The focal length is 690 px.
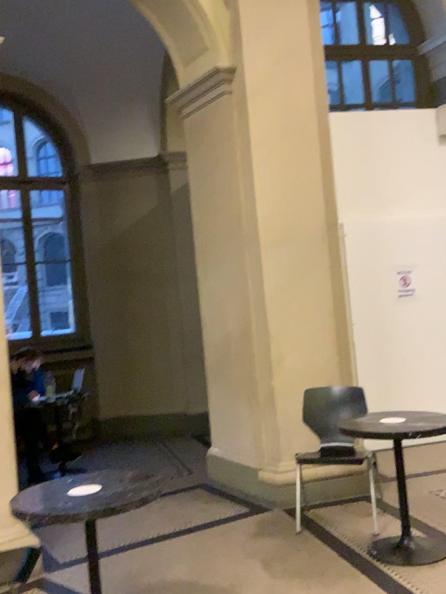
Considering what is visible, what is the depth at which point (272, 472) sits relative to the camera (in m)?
4.83

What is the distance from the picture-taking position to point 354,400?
15.1 feet

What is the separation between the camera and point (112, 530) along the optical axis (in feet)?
14.7

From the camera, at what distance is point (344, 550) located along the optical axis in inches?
152

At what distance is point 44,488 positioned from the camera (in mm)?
2923

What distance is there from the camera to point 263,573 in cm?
366

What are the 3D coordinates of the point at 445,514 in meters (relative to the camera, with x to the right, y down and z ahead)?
(1.36, 1.33, 4.33)

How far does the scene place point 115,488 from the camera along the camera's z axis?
2.88m

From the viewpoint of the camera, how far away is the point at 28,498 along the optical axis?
2.86 metres

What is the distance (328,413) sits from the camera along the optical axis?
459cm
